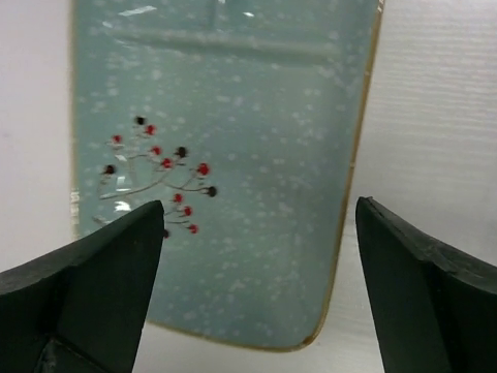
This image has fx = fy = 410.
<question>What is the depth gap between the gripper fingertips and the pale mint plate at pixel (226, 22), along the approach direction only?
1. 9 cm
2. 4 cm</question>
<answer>1</answer>
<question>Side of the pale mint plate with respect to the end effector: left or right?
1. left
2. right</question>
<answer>1</answer>
